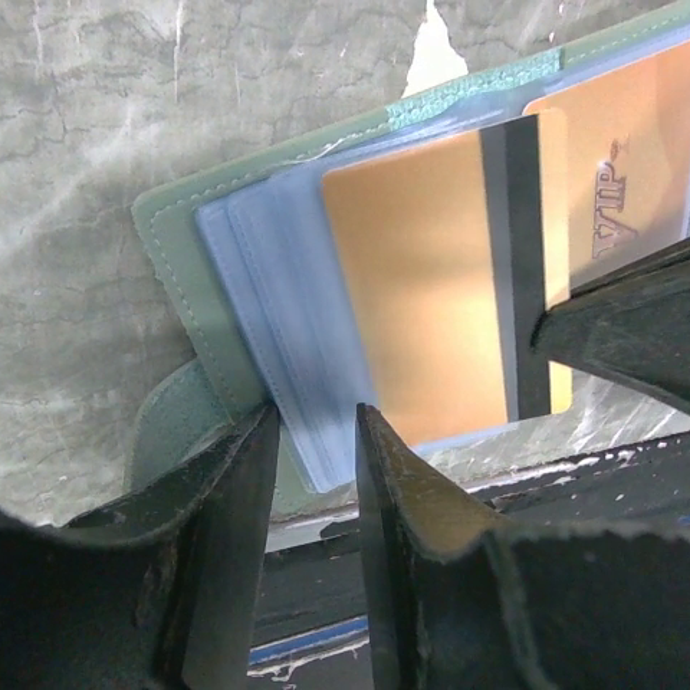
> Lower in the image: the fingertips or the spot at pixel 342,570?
The spot at pixel 342,570
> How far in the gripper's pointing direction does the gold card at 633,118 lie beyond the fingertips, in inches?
2.1 in
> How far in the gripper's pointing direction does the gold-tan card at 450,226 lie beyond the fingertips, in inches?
0.9 in
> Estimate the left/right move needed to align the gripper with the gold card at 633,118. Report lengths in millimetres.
Right by 72 mm
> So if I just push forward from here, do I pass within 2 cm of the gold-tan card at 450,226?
No
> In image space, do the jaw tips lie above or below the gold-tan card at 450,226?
Below
